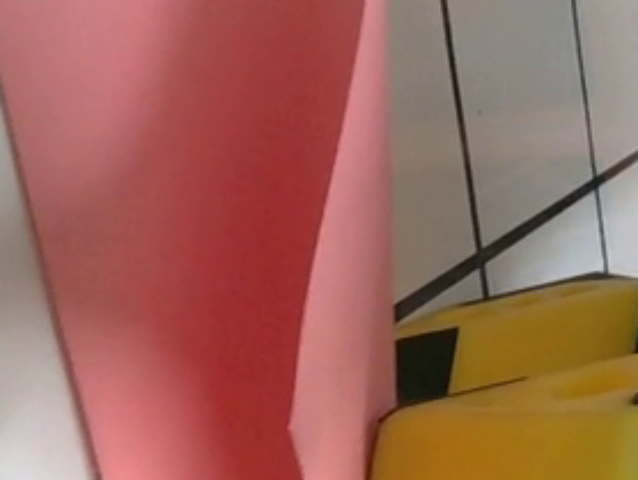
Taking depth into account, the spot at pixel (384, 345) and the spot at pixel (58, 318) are 4.7 cm apart.
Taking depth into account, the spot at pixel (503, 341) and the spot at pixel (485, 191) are 6.4 cm apart.
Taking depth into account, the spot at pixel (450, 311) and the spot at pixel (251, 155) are 6.6 cm apart.
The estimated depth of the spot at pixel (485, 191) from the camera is 23.0 cm.
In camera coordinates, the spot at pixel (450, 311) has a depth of 19.2 cm.
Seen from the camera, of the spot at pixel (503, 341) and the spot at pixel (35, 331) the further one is the spot at pixel (503, 341).
